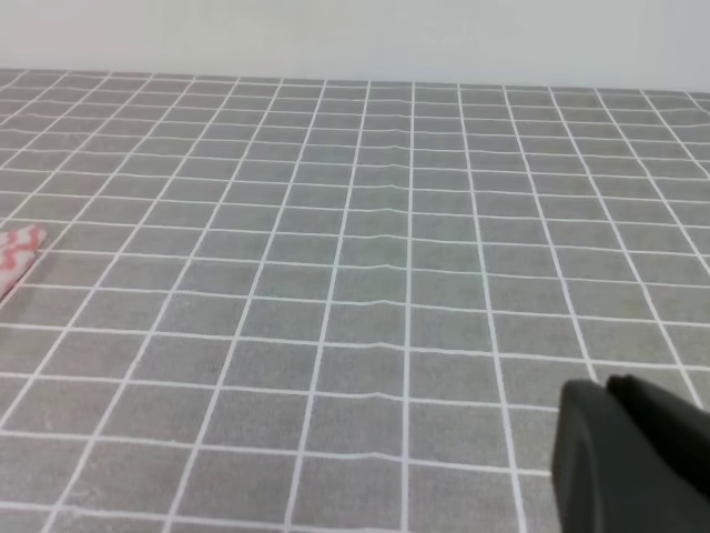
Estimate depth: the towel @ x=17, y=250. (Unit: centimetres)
43.3 cm
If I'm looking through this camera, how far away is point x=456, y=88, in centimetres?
69.8 cm
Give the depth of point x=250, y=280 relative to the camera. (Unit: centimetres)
41.0 cm
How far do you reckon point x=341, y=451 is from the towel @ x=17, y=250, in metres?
0.264 m
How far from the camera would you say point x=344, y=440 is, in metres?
0.305 m
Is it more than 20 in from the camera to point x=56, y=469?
nope
